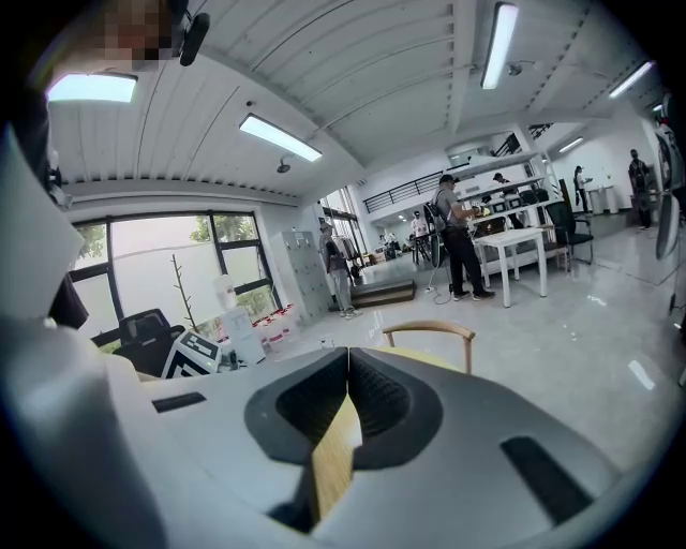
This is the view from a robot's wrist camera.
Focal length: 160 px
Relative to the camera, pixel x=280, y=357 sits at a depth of 2.045 meters.
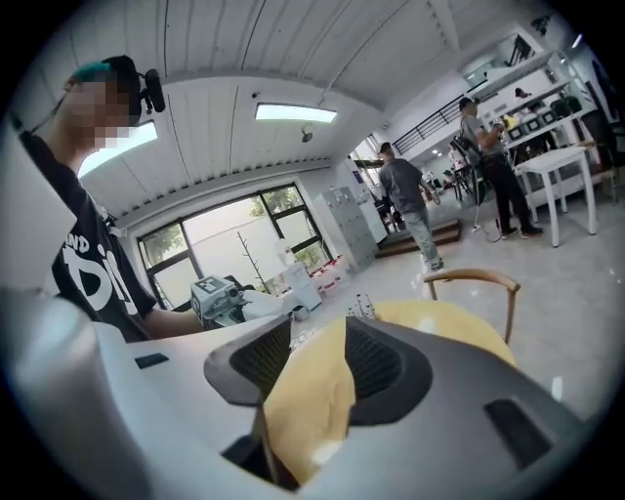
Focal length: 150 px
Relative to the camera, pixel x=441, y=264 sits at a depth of 1.630 meters.
